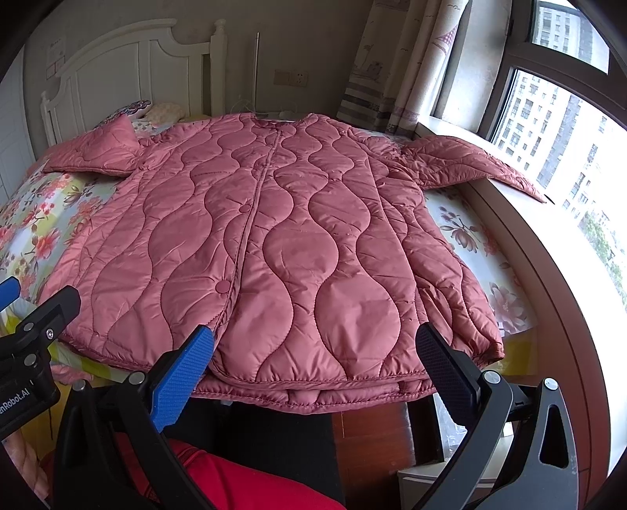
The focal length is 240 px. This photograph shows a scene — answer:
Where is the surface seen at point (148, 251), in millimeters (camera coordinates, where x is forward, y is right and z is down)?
(244, -204, -8)

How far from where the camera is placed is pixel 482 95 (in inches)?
28.14

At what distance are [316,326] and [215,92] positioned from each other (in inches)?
51.86

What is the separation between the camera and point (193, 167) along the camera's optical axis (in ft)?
1.23

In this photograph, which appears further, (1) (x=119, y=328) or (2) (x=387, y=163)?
(2) (x=387, y=163)

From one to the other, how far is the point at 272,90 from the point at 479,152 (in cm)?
107.7

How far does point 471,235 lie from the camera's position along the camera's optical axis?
0.41 metres

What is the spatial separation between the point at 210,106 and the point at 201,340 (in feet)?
4.54

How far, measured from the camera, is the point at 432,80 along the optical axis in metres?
0.52

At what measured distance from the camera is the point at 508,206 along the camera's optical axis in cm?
37.7

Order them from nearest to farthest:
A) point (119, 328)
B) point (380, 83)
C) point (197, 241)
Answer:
point (119, 328), point (197, 241), point (380, 83)

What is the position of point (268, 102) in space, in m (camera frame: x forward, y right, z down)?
(1.095, -0.252, -0.846)

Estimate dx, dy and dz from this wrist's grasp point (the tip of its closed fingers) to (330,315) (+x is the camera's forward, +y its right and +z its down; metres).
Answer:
(0.099, 0.014, 0.019)

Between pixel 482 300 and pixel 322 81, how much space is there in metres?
1.28

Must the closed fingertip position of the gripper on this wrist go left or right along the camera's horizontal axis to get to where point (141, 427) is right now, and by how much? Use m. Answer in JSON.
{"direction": "left", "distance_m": 0.048}

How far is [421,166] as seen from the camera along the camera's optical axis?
0.48m

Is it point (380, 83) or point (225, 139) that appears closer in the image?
point (225, 139)

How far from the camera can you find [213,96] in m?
0.98

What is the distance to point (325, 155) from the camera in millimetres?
454

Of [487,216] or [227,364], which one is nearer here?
[227,364]

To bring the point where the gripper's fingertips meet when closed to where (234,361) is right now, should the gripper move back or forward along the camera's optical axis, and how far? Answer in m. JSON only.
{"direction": "forward", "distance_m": 0.055}

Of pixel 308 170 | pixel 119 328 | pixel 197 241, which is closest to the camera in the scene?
pixel 119 328

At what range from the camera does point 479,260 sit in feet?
1.21

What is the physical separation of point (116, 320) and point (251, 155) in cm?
36.0

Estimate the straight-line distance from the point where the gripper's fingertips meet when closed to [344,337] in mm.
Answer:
100

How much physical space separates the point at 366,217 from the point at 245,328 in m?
0.23

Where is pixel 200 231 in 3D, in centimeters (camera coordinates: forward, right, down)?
(27.6, -14.3, -3.3)
